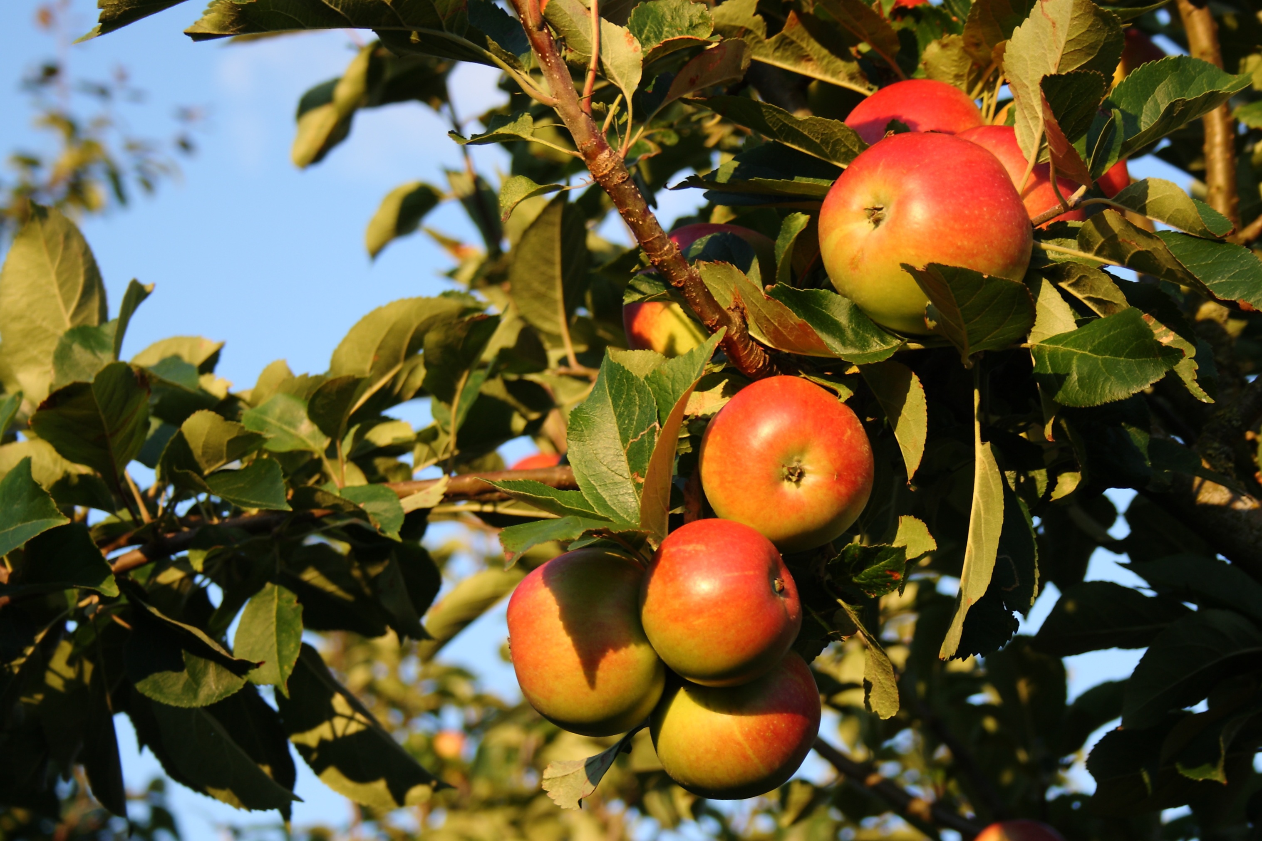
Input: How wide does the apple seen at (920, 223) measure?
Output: Approx. 74 mm
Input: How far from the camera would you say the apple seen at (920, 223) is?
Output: Approx. 502 mm
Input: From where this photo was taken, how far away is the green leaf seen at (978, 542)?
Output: Approx. 507 mm
